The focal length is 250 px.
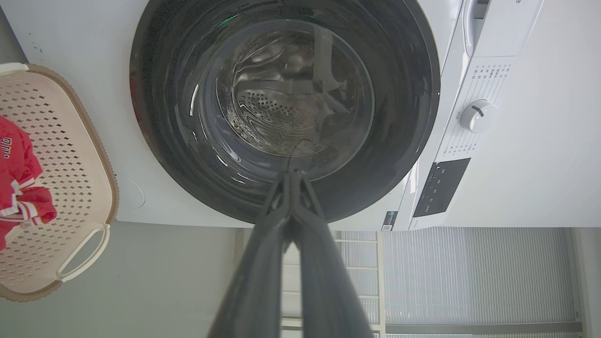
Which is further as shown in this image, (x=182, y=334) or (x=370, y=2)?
(x=182, y=334)

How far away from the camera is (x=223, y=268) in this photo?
1.530 metres

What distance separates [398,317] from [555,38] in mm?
2336

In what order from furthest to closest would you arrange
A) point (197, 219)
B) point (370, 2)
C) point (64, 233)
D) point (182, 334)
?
point (182, 334) > point (197, 219) > point (64, 233) > point (370, 2)

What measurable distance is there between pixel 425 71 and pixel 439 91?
0.043m

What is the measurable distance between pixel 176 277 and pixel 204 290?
0.333 m

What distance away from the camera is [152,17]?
32.2 centimetres

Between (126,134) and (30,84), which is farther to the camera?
(126,134)

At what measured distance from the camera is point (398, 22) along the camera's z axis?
0.326m

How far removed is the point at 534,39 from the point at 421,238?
6.904 ft

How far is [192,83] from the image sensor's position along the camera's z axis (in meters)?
0.404

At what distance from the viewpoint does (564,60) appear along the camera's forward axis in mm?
396

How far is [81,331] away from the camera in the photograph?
54.3cm

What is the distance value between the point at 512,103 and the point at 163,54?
602 millimetres

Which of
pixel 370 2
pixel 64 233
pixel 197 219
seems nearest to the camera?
pixel 370 2

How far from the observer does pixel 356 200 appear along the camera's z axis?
49.7 centimetres

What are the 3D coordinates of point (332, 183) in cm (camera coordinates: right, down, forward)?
(6.4, 3.0, 50.0)

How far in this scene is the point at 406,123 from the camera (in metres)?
0.408

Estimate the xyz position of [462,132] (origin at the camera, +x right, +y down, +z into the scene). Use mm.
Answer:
(305, -69, 464)

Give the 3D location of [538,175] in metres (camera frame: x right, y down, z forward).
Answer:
(0.543, 0.015, 0.551)

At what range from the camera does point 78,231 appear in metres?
0.422

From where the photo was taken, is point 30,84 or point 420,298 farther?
point 420,298

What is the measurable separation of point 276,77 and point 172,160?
9.64 inches
